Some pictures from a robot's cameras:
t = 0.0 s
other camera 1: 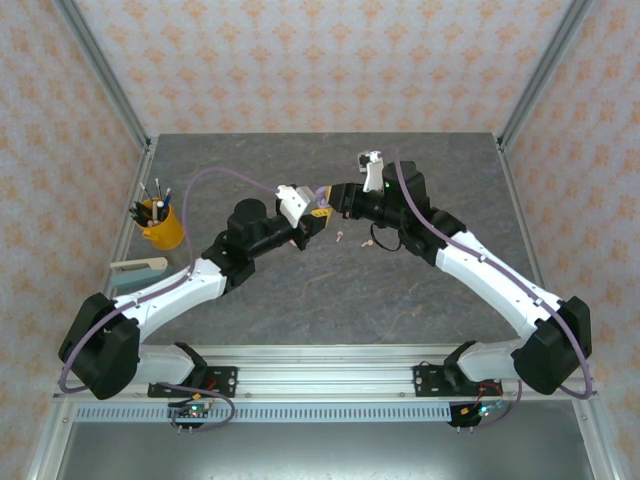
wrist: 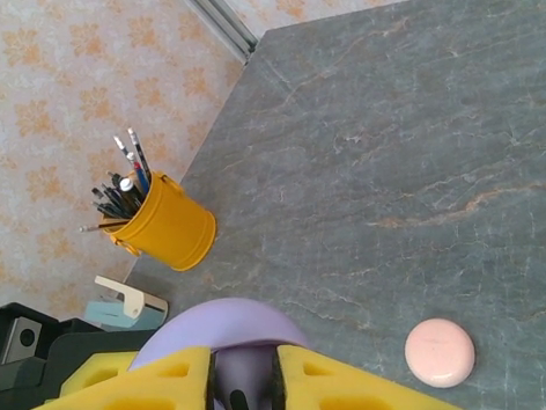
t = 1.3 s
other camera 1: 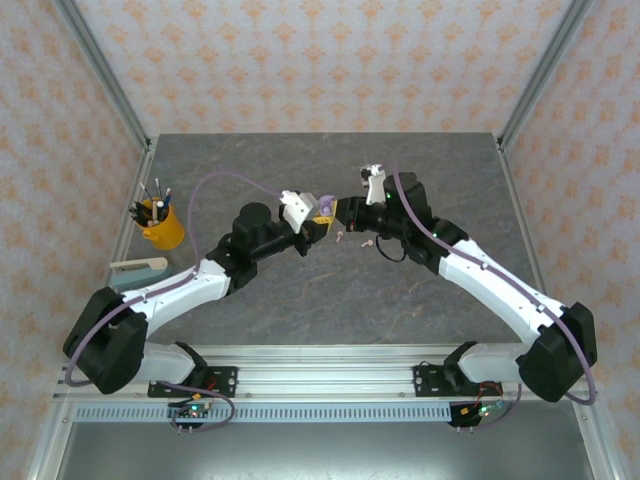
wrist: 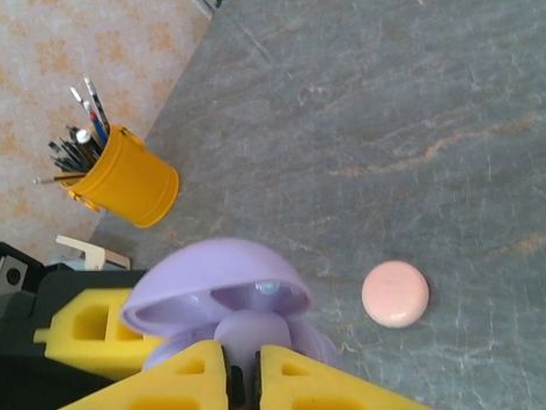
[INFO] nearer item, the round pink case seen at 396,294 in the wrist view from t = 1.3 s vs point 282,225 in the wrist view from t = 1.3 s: the round pink case seen at 396,294 in the wrist view from t = 1.3 s
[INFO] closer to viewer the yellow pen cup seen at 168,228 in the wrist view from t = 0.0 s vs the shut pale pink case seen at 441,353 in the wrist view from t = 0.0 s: the shut pale pink case
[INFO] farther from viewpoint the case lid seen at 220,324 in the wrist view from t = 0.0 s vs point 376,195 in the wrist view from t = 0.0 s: point 376,195 in the wrist view from t = 0.0 s
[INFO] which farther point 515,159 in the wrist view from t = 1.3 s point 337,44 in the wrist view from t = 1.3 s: point 337,44 in the wrist view from t = 1.3 s
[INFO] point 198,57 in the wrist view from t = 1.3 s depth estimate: 71 cm
